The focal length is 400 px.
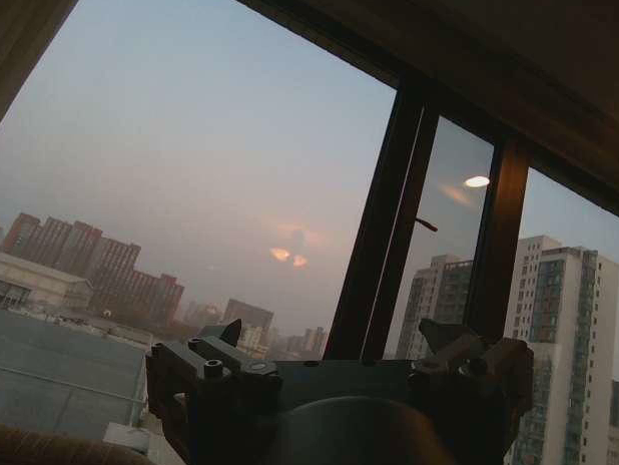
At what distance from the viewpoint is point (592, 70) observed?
37.16 inches

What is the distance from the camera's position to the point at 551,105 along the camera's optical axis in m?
1.05

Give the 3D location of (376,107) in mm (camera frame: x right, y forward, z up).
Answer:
(176, 1046, 328)

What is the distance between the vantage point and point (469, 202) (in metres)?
1.07

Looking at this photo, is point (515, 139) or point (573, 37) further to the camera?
point (515, 139)

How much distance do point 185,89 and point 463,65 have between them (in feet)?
2.25

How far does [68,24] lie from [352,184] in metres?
0.72

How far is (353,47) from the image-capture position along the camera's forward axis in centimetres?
102.0

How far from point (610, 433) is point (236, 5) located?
1529 millimetres

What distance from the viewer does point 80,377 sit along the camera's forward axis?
761 millimetres

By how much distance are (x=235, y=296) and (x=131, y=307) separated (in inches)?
8.31

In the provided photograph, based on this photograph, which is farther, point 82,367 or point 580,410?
point 580,410

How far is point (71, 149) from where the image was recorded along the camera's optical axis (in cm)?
81.4

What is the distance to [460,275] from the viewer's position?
40.41 inches

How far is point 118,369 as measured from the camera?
30.76 inches

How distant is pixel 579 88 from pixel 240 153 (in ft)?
2.84

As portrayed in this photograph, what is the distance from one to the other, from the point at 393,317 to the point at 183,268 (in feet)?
1.64

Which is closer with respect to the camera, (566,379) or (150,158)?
(150,158)

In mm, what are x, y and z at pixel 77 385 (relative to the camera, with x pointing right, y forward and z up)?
(-446, 757, -294)

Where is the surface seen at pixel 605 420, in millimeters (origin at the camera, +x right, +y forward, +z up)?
(838, 1108, -532)

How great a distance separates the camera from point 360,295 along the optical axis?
94.5 cm
